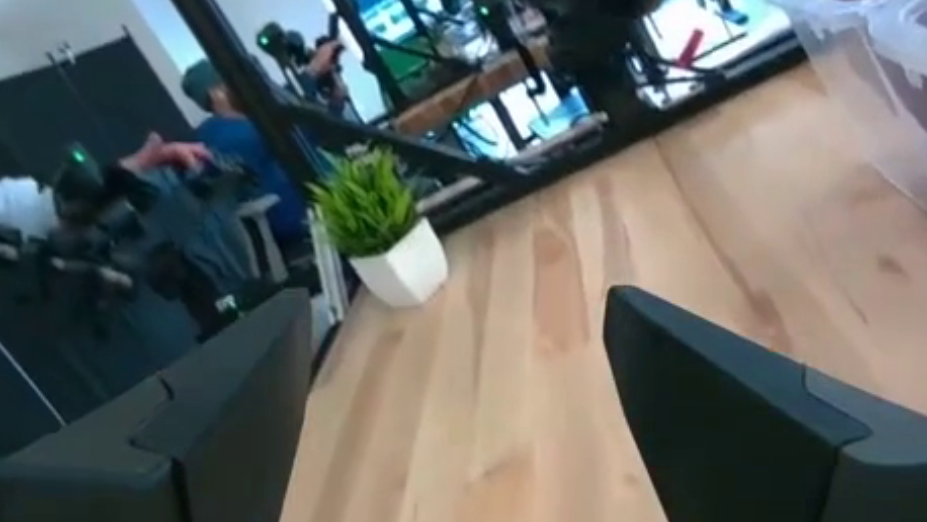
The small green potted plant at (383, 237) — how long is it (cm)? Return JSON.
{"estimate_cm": 16.1}
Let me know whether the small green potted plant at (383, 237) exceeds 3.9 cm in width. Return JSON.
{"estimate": true}
